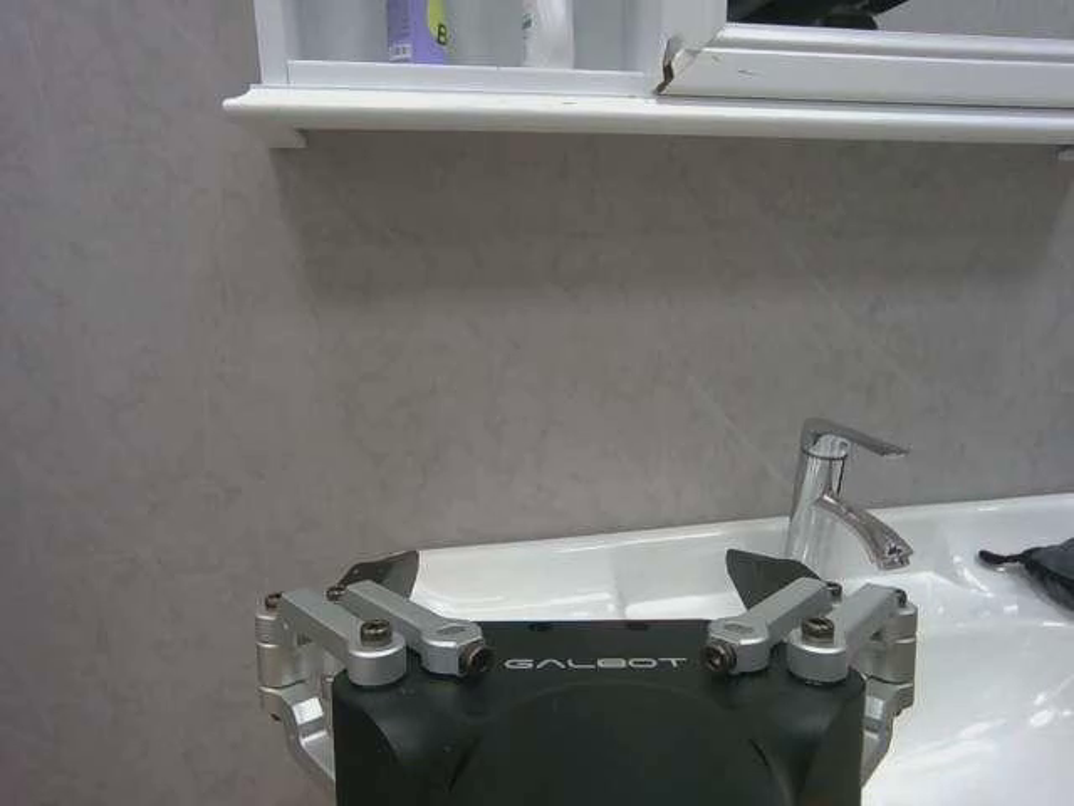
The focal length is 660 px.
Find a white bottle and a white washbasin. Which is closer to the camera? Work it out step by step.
White bottle: at (546, 51), depth ~ 48.9 cm
White washbasin: at (985, 737), depth ~ 58.6 cm
Compare the depths: 48.9 < 58.6
Answer: white bottle
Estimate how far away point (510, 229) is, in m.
0.584
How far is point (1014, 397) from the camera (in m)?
0.724
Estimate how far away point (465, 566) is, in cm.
62.7
